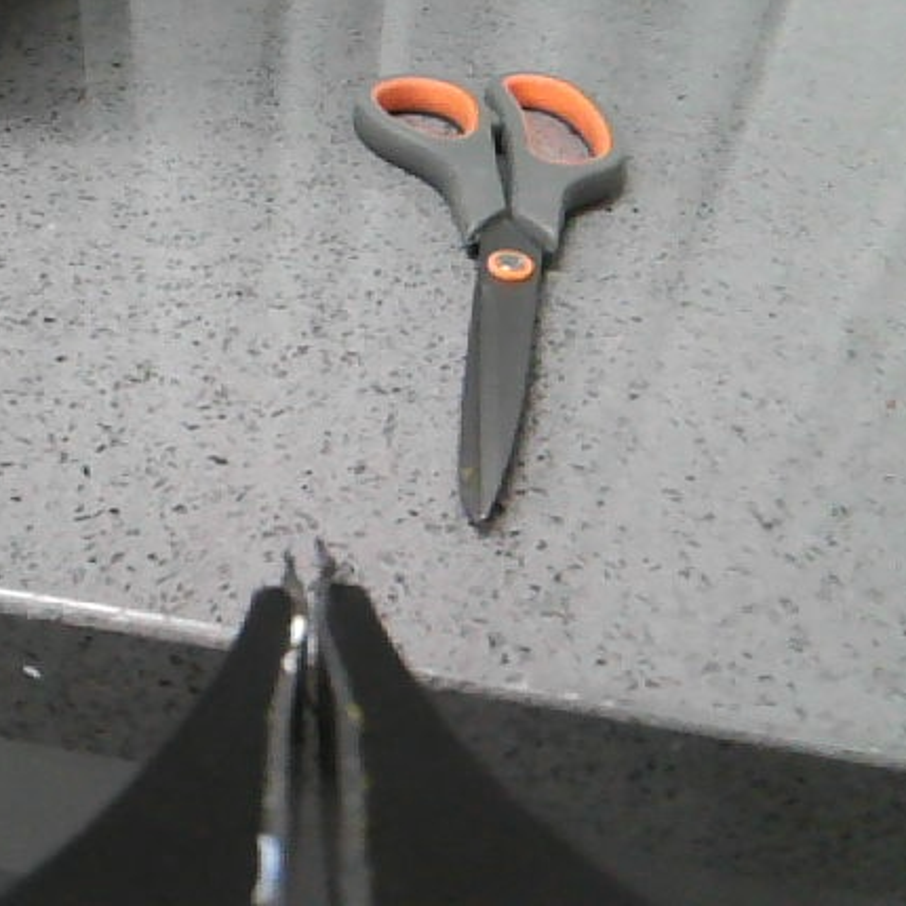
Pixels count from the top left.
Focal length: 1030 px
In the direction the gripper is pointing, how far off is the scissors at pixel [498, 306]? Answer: 13cm.
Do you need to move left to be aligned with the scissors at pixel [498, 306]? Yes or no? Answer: No.
